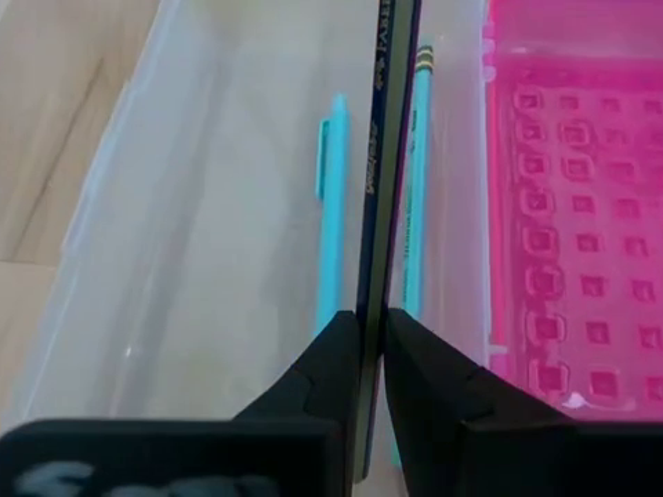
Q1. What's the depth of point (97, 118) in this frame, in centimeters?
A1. 20.9 centimeters or so.

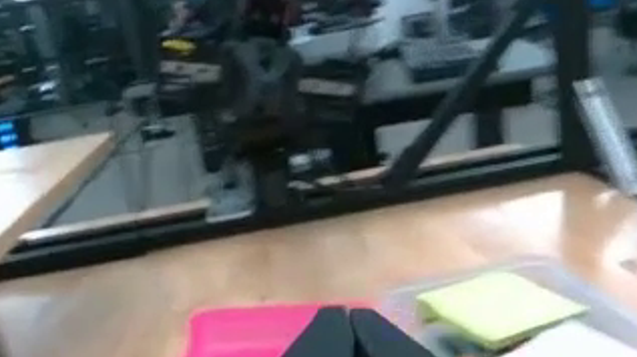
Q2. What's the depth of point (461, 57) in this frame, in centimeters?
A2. 124.5 centimeters or so.

